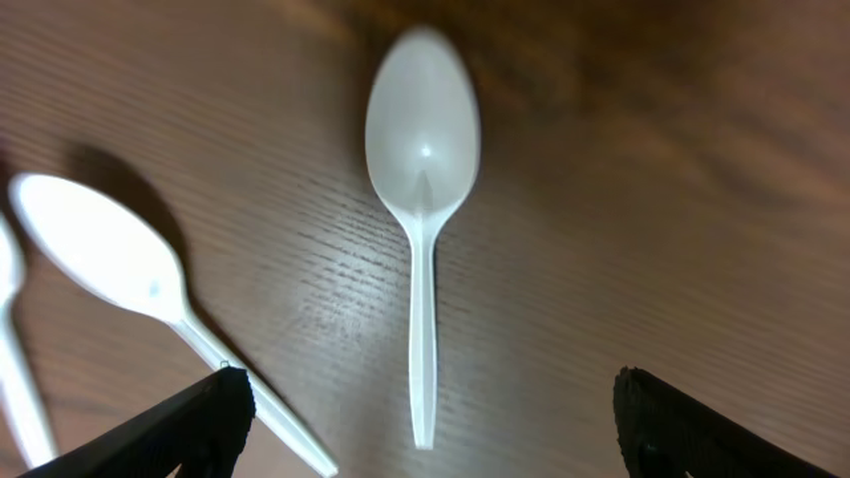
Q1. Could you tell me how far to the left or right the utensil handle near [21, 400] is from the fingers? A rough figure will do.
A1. 184 mm to the left

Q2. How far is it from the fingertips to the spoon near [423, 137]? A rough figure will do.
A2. 85 mm

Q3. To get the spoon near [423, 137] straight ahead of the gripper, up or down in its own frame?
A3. up

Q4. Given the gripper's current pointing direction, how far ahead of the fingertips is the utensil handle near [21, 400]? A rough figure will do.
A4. 71 mm

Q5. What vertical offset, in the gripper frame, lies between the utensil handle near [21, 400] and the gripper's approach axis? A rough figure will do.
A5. 79 mm down

